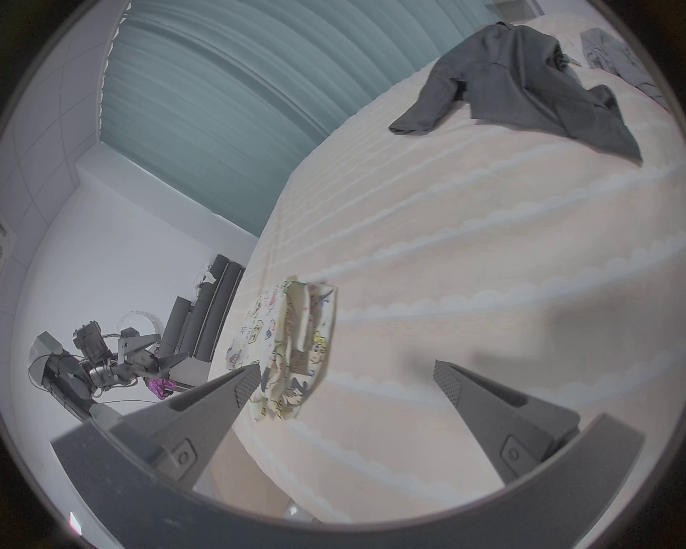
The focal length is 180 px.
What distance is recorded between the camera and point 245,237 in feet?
7.443

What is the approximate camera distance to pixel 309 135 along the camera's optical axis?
1.216m

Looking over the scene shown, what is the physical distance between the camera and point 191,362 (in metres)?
1.617

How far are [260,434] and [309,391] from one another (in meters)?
0.154

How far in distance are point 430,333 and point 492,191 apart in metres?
0.165

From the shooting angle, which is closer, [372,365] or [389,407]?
[389,407]

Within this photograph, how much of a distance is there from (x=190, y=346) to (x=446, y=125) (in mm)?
2362

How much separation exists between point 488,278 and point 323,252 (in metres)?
0.276

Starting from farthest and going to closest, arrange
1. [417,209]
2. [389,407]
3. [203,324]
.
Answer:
[203,324], [417,209], [389,407]

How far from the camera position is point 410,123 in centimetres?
29.0

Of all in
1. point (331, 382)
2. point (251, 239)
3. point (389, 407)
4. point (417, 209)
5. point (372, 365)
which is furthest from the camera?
point (251, 239)

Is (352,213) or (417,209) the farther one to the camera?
(352,213)

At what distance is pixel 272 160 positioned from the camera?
141.5 centimetres

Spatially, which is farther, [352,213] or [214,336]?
[214,336]

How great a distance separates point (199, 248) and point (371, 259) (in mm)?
2384

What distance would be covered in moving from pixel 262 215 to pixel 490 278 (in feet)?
7.586

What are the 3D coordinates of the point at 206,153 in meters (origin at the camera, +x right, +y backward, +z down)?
(-1.294, -1.313, -1.162)

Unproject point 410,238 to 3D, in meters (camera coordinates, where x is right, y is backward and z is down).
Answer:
(0.084, -0.215, -0.044)

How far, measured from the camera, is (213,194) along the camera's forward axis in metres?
1.749

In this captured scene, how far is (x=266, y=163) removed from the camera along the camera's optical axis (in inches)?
56.92

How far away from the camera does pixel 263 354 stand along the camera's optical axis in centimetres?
25.2

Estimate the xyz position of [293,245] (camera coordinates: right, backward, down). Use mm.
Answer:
(-133, -493, -82)

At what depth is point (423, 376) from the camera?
13.7 centimetres
